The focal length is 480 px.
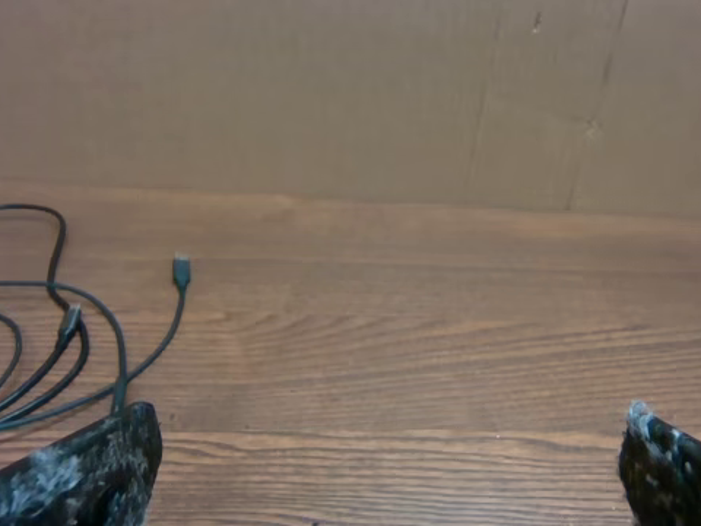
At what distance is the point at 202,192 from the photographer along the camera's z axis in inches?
23.86

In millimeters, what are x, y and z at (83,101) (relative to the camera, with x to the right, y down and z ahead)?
(-295, -180, 557)

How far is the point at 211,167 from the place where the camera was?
23.35 inches

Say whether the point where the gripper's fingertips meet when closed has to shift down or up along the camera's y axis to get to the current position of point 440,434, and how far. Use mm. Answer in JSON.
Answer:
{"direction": "down", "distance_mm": 75}

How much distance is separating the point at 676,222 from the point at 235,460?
2.035 ft

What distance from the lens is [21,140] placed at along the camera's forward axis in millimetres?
581

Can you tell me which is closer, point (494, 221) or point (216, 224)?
point (216, 224)

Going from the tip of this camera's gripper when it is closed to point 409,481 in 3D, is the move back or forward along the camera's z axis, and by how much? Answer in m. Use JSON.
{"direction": "forward", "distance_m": 0.174}

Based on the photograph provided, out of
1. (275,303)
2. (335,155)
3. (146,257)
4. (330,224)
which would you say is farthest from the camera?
(335,155)

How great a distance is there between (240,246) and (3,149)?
1.063 ft

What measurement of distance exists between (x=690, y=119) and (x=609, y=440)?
0.472 m

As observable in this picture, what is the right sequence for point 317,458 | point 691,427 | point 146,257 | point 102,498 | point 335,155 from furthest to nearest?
1. point 335,155
2. point 146,257
3. point 691,427
4. point 317,458
5. point 102,498

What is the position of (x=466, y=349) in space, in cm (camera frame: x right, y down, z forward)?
(9.2, 6.9, 36.7)

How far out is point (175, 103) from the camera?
0.557 meters

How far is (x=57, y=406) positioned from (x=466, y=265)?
35.5 centimetres

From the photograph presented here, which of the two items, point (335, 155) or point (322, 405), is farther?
point (335, 155)

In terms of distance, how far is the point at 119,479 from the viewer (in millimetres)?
86

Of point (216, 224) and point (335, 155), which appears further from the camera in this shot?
point (335, 155)

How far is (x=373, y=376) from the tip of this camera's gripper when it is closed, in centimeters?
25.1

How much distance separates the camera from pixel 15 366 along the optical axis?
1.118 ft

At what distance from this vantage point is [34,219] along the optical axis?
524 millimetres

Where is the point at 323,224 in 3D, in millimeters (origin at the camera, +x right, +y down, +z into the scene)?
(-29, -44, 544)

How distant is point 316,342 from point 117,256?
0.740 ft

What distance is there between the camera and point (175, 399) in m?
0.318

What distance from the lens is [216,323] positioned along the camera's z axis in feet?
1.266

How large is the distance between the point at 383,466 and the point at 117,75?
19.72 inches

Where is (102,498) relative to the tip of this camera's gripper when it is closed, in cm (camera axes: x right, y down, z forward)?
(-5.0, 0.6, -1.1)
